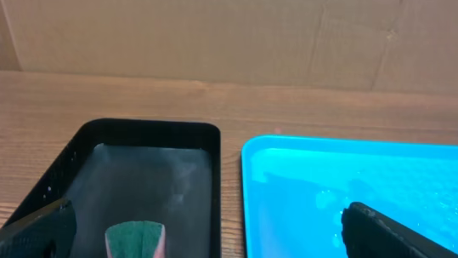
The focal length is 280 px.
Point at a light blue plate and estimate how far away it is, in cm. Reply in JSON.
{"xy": [308, 174], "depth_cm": 35.9}
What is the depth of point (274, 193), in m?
0.33
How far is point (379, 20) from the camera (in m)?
0.54
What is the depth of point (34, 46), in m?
0.62
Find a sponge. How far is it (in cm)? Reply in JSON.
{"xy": [134, 237], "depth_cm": 23.8}
